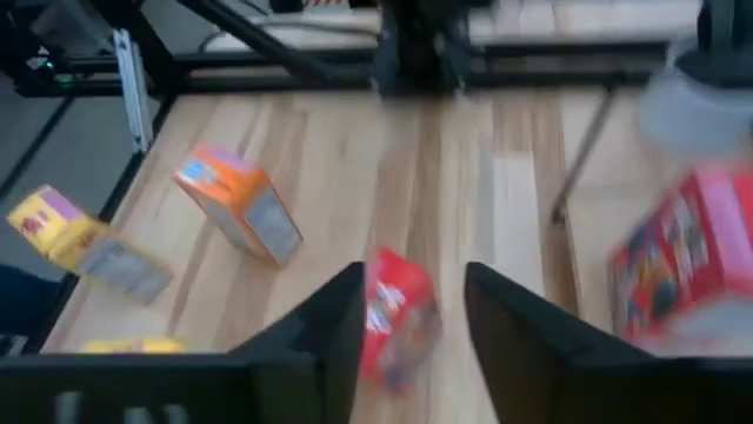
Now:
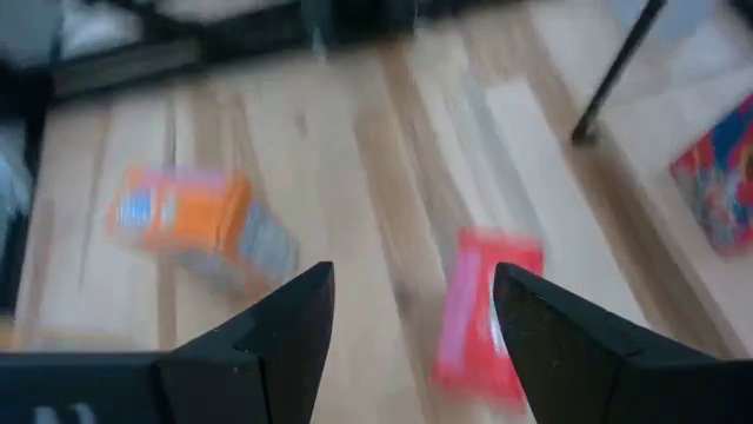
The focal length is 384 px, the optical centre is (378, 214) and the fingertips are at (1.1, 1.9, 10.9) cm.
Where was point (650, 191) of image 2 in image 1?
[579, 273]
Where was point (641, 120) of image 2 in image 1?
[598, 215]
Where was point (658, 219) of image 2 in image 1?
[579, 299]
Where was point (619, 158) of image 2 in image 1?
[570, 238]
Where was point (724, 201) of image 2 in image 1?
[625, 300]
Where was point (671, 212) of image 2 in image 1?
[587, 296]
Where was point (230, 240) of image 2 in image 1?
[239, 210]
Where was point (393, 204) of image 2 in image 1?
[385, 225]
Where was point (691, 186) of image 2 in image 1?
[610, 280]
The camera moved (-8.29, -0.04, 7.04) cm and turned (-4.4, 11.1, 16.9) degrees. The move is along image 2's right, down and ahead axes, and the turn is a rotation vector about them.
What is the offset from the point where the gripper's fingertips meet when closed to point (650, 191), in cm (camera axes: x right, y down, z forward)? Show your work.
Same point in image 1: (579, 273)
Lens distortion: small
Corrected for the turn = (579, 273) rotated by (4.4, -11.1, -16.9) degrees = (496, 195)
Shift in x = 496 - 650 = -154 px
Pixels from centre = 496 - 378 = 118 px
Depth = (focal length * move right - pixels from centre * move ahead) / shift = (384 * (-8.29) - 118 * 7.04) / (-154) = (-3183.36 - 830.72) / (-154) = -4014.08 / (-154) = 26.1 cm
Right of the camera ~ 18.7 cm
Down from the camera ~ -1.6 cm
Offset = (right, down, depth) - fingertips = (18.7, -1.6, 26.1) - (1.1, 1.9, 10.9) = (17.6, -3.5, 15.2) cm
Between the fingers? no
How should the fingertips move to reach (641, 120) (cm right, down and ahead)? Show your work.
Same point in image 1: (598, 215)
Lens distortion: small
Corrected for the turn = (598, 215) rotated by (4.4, -11.1, -16.9) degrees = (498, 138)
Shift in x = 498 - 641 = -143 px
Pixels from centre = 498 - 378 = 120 px
Depth = (focal length * move right - pixels from centre * move ahead) / shift = (384 * (-8.29) - 120 * 7.04) / (-143) = (-3183.36 - 844.8) / (-143) = -4028.16 / (-143) = 28.2 cm
Right of the camera ~ 19.6 cm
Down from the camera ~ -6.9 cm
Offset = (right, down, depth) - fingertips = (19.6, -6.9, 28.2) - (1.1, 1.9, 10.9) = (18.5, -8.8, 17.3) cm
Between the fingers? no
